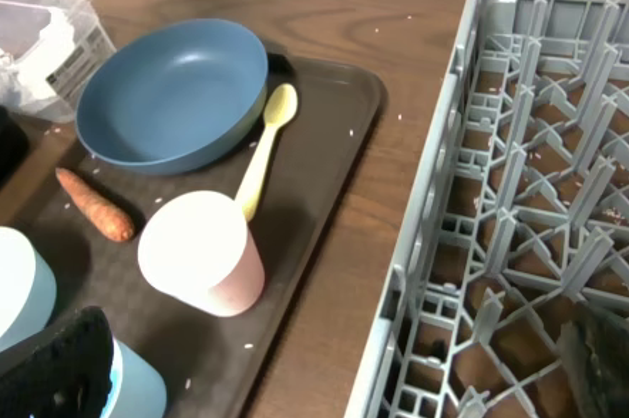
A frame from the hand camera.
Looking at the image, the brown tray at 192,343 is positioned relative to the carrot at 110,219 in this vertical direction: down.
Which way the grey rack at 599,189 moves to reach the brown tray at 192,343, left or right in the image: left.
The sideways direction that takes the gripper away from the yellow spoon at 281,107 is right.
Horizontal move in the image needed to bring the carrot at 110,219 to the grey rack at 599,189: right.
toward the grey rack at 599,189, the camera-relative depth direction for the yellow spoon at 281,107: closer
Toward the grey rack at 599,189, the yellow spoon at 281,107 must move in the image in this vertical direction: down.
